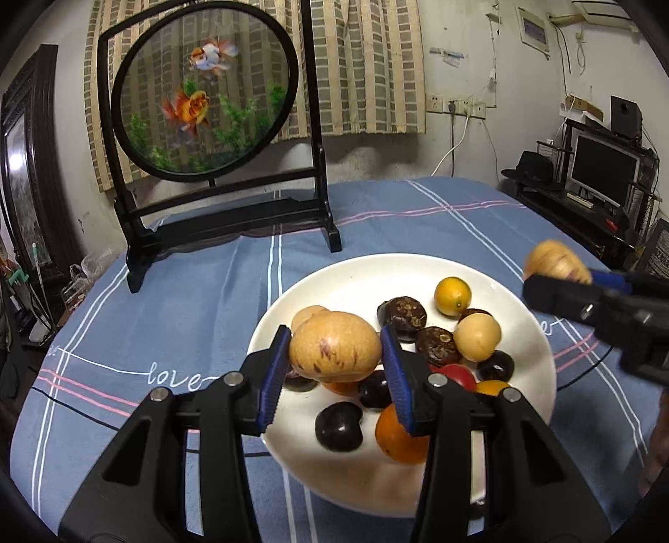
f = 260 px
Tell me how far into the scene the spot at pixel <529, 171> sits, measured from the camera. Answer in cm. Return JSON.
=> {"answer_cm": 85.6}
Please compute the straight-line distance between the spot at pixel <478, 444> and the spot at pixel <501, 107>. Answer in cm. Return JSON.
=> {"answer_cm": 140.1}
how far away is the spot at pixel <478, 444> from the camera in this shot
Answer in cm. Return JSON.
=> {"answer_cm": 12.7}
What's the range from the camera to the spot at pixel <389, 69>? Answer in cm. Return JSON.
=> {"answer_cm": 71.2}
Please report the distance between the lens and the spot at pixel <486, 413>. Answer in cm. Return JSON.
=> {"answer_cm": 6.1}
